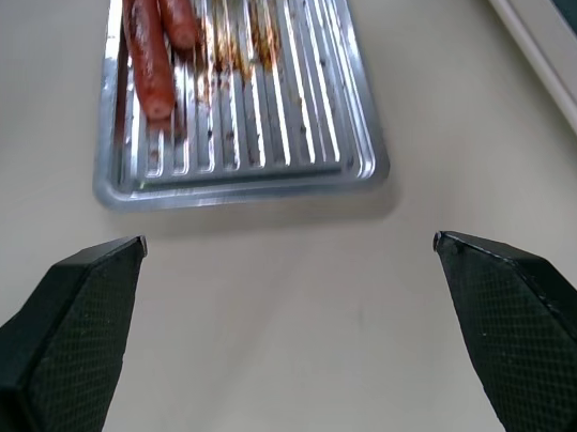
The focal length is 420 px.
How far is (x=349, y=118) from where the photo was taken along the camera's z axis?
229 mm

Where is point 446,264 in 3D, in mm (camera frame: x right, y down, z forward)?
(38, 12, 101)

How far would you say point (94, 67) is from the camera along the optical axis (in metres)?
0.243

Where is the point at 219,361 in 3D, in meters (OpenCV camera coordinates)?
(-0.028, 0.059, 0.171)

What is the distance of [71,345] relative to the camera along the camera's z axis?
0.063 m

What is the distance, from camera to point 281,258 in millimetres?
197

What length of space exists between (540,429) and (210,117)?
20.0 cm

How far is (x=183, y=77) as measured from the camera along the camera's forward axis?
9.28 inches

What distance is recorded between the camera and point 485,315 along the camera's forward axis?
83 mm

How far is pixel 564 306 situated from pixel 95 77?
0.251m

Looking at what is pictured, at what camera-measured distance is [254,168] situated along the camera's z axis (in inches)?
8.43

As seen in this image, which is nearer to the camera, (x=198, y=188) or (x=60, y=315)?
(x=60, y=315)

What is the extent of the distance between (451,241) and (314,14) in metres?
0.209

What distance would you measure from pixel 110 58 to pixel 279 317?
6.67 inches

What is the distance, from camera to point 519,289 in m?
0.072

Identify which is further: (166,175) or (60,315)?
(166,175)

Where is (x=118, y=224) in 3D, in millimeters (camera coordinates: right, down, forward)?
(-82, 4, 200)

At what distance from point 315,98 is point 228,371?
14.9 centimetres

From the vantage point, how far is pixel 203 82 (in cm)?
23.6

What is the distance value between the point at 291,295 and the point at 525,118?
6.52 inches
